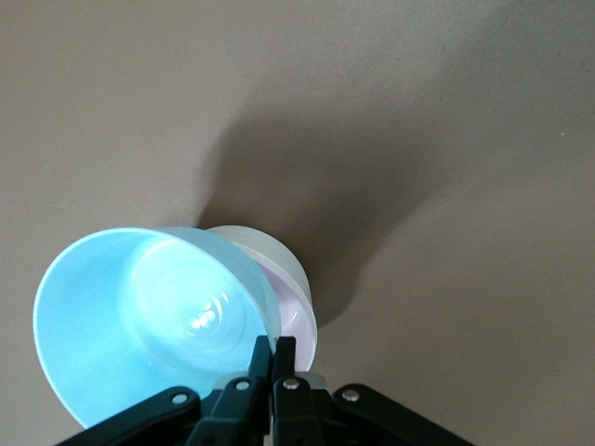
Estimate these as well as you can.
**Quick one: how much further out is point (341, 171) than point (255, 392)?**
105 mm

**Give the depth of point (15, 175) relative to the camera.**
262 mm

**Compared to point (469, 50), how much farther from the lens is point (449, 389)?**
83 mm

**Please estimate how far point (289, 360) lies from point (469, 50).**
173 mm

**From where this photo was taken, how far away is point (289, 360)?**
137 mm

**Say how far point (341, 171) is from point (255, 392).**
141 mm

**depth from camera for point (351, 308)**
254 mm

